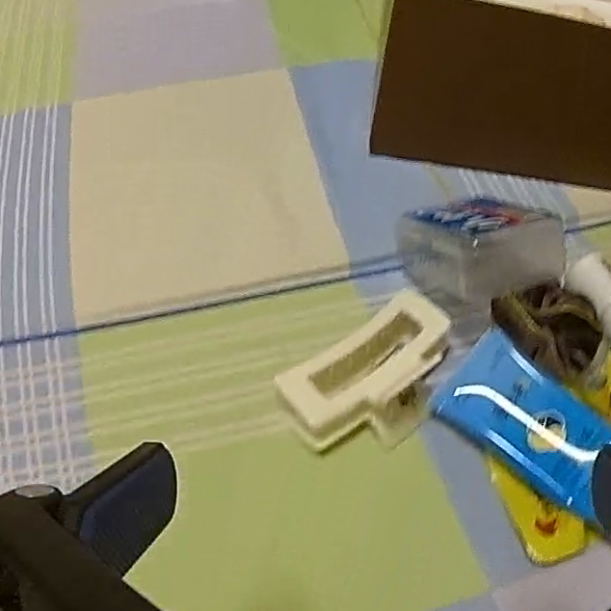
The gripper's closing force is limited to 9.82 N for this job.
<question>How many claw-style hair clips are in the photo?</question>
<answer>One</answer>
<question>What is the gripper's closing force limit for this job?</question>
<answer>9.82 N</answer>
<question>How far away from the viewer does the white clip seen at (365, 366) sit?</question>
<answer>329mm</answer>
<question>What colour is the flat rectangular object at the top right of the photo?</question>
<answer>Dark brown</answer>
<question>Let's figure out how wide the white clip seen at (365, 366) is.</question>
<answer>45mm</answer>
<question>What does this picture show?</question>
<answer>A cream hair clip, a shiny blue packet, a clear plastic box and other small items lie on a patchwork-patterned cloth, with a dark gripper at the edge.</answer>
